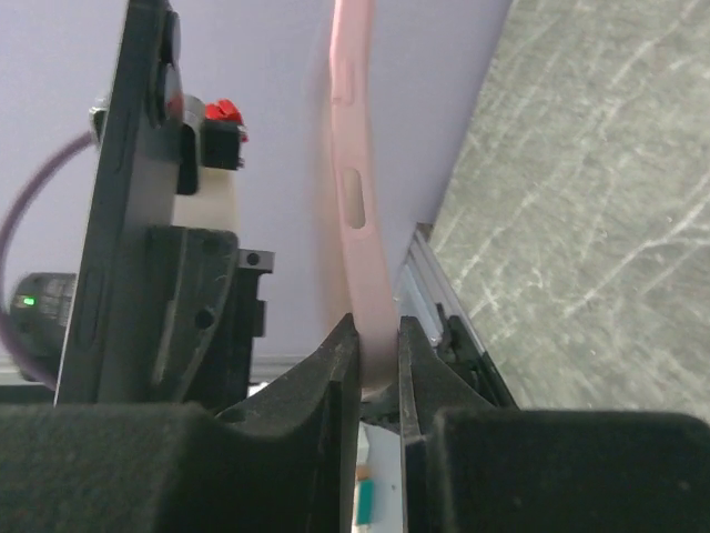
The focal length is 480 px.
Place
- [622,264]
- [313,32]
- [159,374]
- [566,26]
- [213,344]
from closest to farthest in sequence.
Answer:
[159,374]
[213,344]
[622,264]
[566,26]
[313,32]

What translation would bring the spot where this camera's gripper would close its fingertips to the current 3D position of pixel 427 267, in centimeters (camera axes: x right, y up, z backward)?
(10.2, 1.7, -57.1)

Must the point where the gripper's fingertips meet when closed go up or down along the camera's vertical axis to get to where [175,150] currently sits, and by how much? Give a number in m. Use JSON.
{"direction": "up", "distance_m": 0.067}

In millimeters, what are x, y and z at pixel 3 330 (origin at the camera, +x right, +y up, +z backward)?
(-188, -34, -276)

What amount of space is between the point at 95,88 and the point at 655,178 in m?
0.588

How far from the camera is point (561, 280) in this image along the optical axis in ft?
1.420

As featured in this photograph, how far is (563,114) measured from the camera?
44.8cm

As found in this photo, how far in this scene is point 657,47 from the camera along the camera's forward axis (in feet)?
1.133

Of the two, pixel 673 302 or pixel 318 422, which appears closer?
pixel 318 422

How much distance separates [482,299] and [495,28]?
346mm

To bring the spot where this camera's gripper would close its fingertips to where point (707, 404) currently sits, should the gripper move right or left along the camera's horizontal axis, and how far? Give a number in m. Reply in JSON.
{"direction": "right", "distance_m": 0.219}

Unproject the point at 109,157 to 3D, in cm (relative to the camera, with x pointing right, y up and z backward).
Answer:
(-7.2, 3.2, -14.9)

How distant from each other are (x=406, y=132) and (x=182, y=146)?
49.2 centimetres

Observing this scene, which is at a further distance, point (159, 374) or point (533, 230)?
point (533, 230)

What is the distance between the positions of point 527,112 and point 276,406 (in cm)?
50.8

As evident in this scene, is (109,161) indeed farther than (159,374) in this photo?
No

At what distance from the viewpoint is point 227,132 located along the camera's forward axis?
22.4cm

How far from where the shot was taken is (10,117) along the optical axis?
1.912 ft

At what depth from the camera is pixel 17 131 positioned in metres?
0.593

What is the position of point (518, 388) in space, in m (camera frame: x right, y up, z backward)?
(0.170, -0.126, -0.485)

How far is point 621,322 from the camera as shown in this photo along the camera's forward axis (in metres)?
0.361

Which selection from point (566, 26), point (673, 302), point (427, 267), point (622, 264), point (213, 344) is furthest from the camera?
point (427, 267)

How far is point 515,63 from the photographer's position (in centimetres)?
53.6

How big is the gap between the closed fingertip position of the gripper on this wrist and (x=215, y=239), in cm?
9.7

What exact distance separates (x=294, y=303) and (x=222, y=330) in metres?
0.591

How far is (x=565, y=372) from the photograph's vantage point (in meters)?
0.420

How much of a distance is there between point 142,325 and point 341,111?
0.100m
